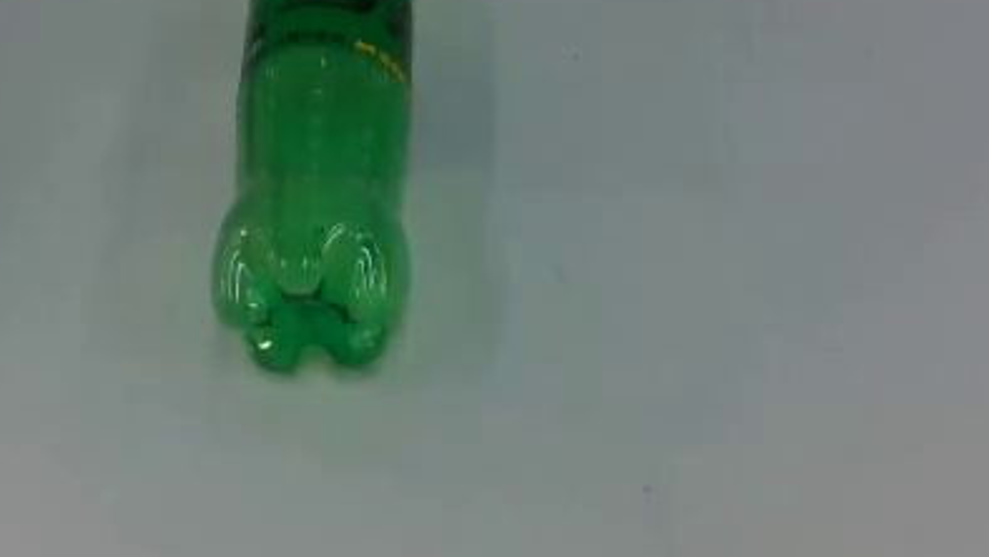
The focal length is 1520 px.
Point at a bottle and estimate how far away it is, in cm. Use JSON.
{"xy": [312, 257], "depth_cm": 45.4}
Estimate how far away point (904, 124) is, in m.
0.546
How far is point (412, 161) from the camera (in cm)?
54.9
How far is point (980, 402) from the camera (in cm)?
46.6
